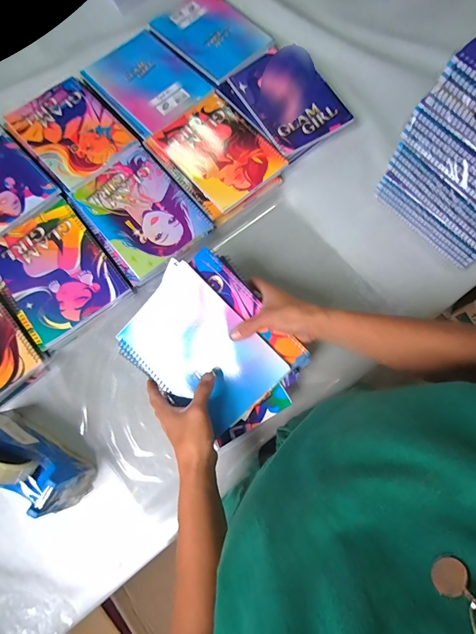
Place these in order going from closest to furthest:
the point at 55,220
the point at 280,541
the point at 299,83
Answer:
the point at 280,541 < the point at 55,220 < the point at 299,83

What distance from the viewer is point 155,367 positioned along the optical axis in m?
0.450

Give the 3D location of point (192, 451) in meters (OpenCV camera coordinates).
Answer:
(-0.050, 0.151, 0.350)

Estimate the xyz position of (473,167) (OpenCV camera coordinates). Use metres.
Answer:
(0.299, -0.188, 0.404)

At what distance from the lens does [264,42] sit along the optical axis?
24.31 inches

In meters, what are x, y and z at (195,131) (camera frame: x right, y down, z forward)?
(-0.073, -0.325, 0.581)

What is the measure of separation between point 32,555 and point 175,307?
39.9 cm

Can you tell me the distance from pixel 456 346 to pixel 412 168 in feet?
0.983

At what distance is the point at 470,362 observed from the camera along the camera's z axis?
0.315m

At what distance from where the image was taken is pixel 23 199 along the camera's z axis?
546mm

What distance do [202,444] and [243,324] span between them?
0.494 feet

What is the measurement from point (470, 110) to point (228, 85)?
41.9 centimetres

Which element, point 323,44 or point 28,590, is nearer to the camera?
point 28,590

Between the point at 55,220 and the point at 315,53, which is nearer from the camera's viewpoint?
the point at 55,220

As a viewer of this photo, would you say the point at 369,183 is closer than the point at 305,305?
No

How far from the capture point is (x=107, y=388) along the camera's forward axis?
0.497 metres

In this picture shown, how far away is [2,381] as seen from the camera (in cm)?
46.4

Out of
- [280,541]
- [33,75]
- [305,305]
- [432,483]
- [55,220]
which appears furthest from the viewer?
[33,75]

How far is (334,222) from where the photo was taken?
1.821 ft

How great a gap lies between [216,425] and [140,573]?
368 mm

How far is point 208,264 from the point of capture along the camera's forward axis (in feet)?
1.398

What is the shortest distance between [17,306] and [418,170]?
2.076 ft

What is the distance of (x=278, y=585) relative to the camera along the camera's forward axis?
184 mm
